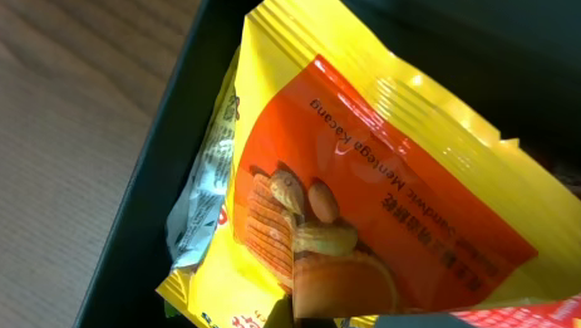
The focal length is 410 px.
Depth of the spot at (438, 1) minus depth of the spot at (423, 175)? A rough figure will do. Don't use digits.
Two centimetres.

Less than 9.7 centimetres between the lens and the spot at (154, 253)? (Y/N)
N.

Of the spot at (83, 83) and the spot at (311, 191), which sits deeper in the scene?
The spot at (83, 83).

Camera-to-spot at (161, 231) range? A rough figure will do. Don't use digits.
Sixteen centimetres.

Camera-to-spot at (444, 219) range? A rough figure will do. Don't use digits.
Eight centimetres.

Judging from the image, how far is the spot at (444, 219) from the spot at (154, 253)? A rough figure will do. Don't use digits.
Twelve centimetres.

